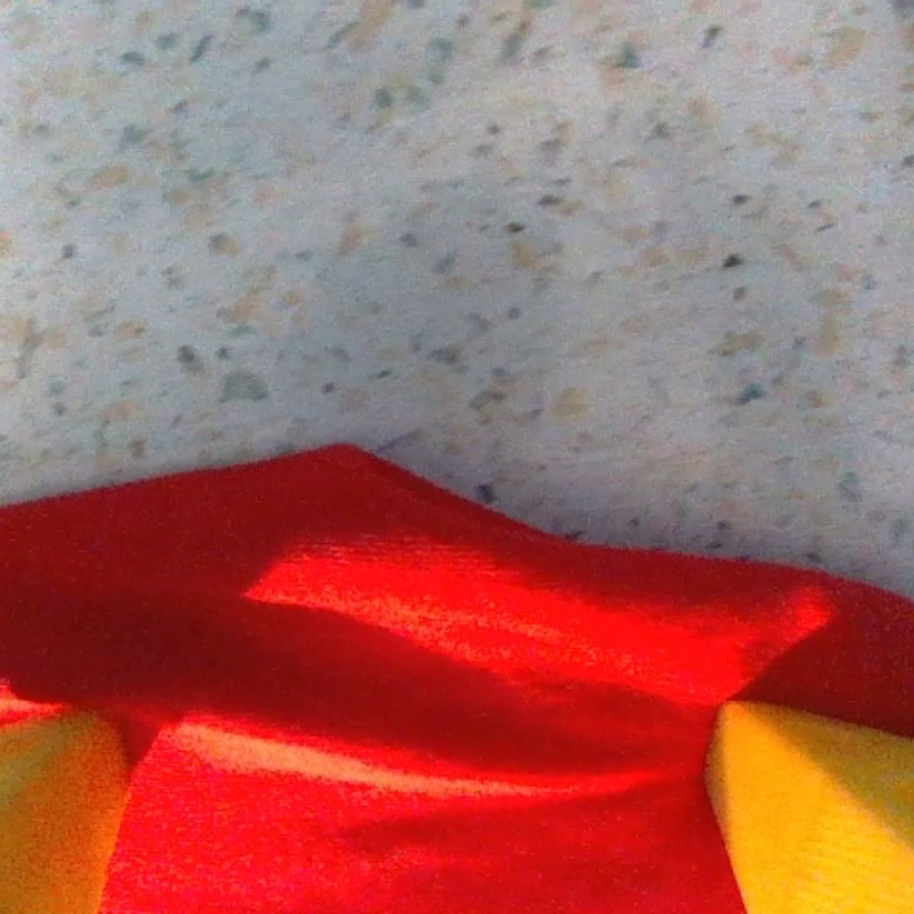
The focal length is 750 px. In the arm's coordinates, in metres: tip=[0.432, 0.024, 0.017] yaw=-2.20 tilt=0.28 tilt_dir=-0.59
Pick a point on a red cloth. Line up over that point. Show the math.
Red cloth: at (398, 699)
Where the gripper would land: (419, 741)
Error right in the picture ≈ -0.002 m
Error up in the picture ≈ 0.007 m
Picture right, in the arm's axes = (cos(yaw), sin(yaw)) = (cos(-2.20), sin(-2.20)) = (-0.589, -0.808)
Picture up, in the arm's axes = (-sin(yaw), cos(yaw)) = (0.808, -0.589)
Move = error right × picture right + error up × picture up = -0.002 × (-0.589, -0.808) + 0.007 × (0.808, -0.589) = (0.007, -0.003) m
Target = tip + move = (0.432, 0.024) + (0.007, -0.003) = (0.439, 0.021) m
Distance to move = √(0.007² + (-0.003)²) = 0.008 m
Lined up to begin with (within 0.02 m)? 0.008 < 0.02, so yes
